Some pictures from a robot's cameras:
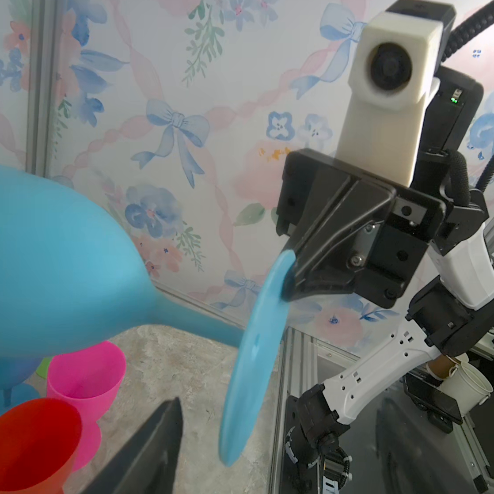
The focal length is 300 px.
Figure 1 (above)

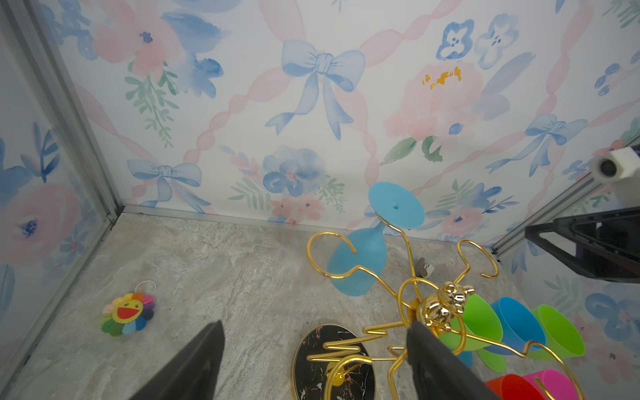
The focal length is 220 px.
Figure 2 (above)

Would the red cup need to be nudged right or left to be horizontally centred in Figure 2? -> left
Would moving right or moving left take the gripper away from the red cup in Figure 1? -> right
